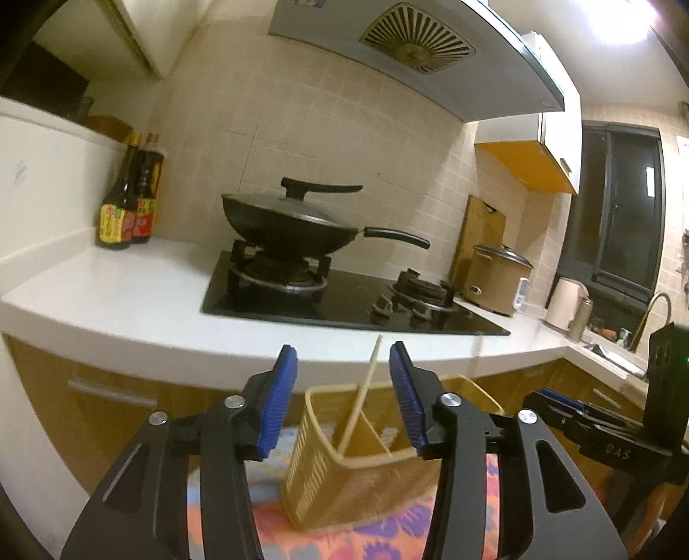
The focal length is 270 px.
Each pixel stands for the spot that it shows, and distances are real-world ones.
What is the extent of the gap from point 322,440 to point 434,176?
3.448ft

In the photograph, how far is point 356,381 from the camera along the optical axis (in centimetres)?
32.2

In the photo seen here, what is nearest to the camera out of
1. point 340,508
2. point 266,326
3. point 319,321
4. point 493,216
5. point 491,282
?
point 340,508

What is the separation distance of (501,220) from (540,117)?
600 mm

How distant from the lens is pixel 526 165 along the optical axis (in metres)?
0.94

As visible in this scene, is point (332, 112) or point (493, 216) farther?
point (493, 216)

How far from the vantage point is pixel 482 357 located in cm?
43.2

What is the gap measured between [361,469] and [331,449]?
0.02 m

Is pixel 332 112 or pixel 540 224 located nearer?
pixel 332 112

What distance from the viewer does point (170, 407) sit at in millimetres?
257

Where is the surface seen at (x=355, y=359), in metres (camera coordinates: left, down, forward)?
(-0.015, 0.091, 0.317)

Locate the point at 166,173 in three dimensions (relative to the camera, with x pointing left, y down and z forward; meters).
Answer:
(0.536, -0.341, 0.616)

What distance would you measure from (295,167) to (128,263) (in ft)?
1.86

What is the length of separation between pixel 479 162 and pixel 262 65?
1.00m

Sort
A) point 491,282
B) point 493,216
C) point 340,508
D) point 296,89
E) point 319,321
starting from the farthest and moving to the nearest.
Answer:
1. point 493,216
2. point 491,282
3. point 296,89
4. point 319,321
5. point 340,508

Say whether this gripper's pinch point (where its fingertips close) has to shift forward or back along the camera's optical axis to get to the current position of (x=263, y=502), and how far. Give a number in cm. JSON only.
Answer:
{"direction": "forward", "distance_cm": 5.7}

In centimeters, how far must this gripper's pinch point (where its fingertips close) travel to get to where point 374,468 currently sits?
8.2

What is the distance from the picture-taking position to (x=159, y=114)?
0.54m

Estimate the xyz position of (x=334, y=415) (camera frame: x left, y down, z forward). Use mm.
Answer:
(8, 104, 195)

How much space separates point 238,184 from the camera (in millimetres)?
719

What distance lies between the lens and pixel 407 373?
0.328 ft

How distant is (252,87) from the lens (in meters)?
0.62

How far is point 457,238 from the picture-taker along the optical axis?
109.9 cm

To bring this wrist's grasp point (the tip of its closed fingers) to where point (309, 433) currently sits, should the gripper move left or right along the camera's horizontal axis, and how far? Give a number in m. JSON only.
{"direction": "left", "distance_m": 0.023}

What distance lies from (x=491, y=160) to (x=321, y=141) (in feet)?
2.83

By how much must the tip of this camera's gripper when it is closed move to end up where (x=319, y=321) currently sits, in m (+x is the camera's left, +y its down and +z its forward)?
(0.037, 0.019, 0.264)
